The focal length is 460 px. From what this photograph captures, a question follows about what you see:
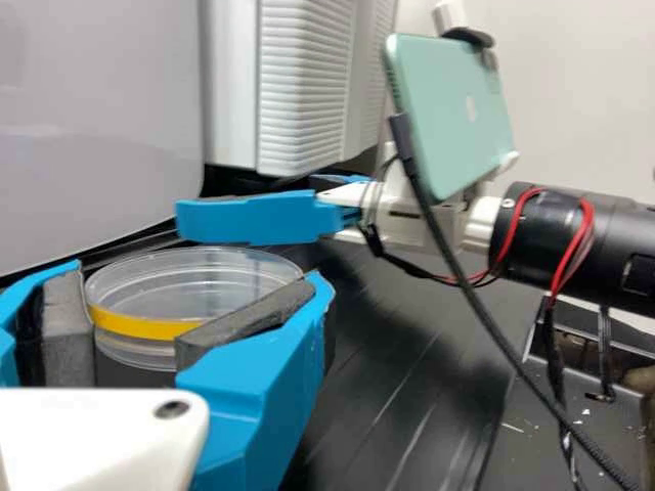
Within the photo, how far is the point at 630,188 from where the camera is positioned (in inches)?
23.09

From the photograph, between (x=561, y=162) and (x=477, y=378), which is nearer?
(x=477, y=378)

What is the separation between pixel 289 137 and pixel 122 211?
0.15 metres

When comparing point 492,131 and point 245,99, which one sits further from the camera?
point 245,99

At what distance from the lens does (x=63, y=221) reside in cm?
30.1

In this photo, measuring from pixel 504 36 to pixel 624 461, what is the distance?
501 mm

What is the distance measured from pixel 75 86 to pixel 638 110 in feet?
1.97

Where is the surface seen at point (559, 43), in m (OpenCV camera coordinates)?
(0.292, -0.247, 0.575)

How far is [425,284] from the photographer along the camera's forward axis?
32.1cm

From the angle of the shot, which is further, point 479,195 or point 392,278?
point 392,278

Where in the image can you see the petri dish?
(200, 282)

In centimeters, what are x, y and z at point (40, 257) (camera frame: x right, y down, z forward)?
(-17.9, 1.0, 29.2)

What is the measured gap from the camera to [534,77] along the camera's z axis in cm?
59.9

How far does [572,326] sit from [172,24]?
491 millimetres

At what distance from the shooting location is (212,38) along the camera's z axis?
0.39 metres

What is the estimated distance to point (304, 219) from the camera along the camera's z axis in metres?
0.28

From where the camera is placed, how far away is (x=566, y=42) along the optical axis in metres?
0.57

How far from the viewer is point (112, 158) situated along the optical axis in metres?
0.33
